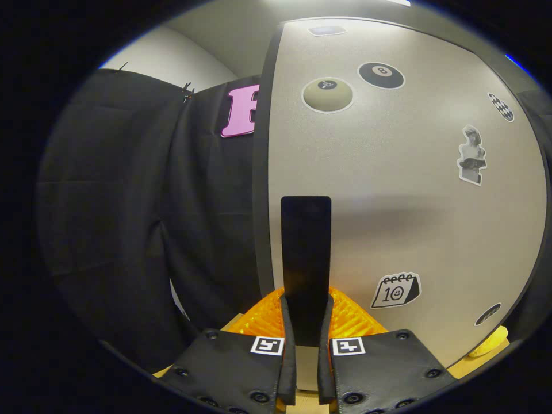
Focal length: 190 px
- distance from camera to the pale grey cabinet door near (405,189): 106 mm
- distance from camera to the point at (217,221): 392 mm
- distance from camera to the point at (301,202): 96 mm
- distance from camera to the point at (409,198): 105 mm
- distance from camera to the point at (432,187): 98 mm
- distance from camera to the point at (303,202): 96 mm
